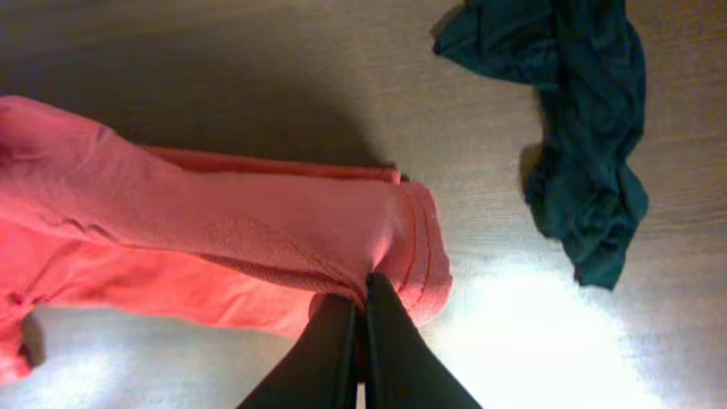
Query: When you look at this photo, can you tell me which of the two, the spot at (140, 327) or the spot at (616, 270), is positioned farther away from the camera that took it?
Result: The spot at (140, 327)
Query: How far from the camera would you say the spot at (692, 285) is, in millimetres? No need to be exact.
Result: About 367mm
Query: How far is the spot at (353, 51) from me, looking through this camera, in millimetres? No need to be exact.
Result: About 360mm
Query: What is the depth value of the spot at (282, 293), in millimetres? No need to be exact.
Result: About 370mm
